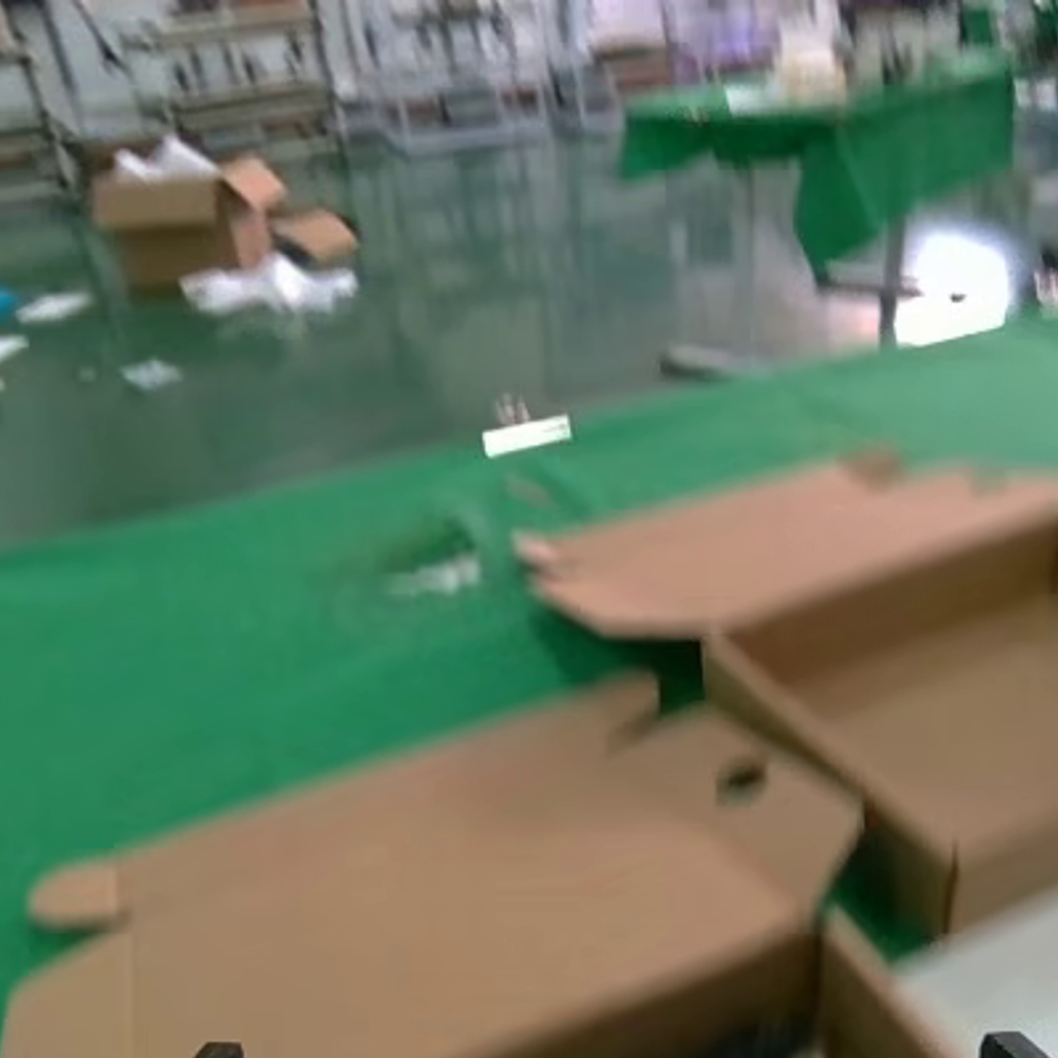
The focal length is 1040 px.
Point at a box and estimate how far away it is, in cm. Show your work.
Pixel: (454, 942)
Endpoints: (13, 1003), (814, 914)
Span in pixels = √((814 - 13)² + (1003 - 914)²) = 806 px
Actual span ≈ 30.4 cm
Distance = focal length · actual span / span in pixels = 1040 · 30.4 / 806 = 39.2 cm
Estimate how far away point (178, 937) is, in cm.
41.7
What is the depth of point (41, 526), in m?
2.526
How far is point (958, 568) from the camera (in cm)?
57.3
